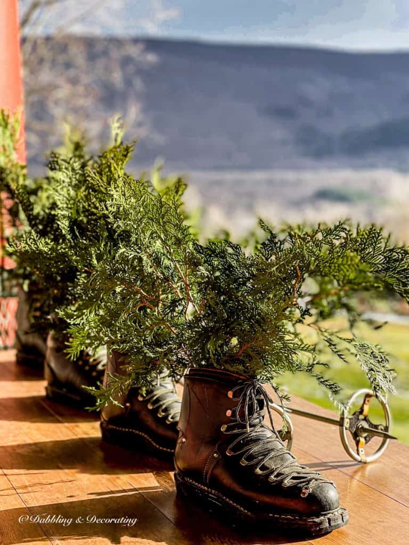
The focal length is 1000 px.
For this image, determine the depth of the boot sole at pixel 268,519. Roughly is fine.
1.6 meters or so.
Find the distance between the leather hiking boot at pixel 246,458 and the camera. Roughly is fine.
1.6 meters, roughly.
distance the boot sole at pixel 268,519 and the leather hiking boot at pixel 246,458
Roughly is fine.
It comes to 0.1 meters.
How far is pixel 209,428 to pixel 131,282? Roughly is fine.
About 0.3 meters apart.
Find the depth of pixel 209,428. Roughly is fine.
Maybe 1.7 meters.
